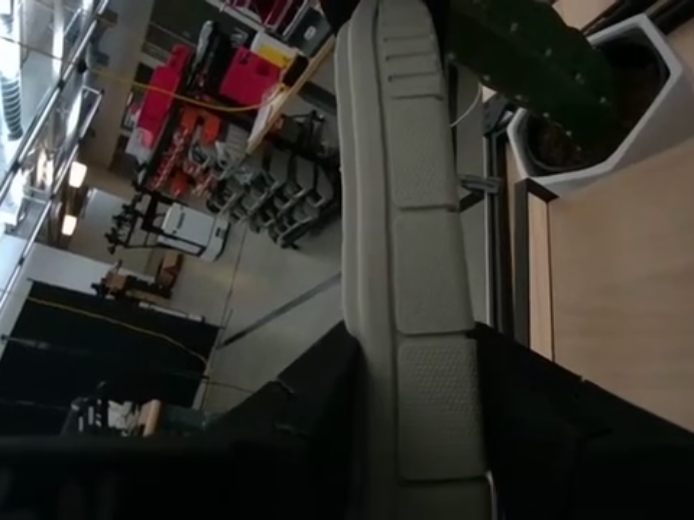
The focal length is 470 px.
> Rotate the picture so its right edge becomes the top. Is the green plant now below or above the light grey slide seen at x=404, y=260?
above
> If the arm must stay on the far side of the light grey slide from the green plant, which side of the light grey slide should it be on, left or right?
left
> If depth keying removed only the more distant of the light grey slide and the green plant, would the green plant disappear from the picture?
yes
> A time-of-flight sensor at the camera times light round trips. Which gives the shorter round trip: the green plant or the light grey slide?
the light grey slide
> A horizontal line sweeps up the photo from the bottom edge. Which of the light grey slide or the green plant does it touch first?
the light grey slide
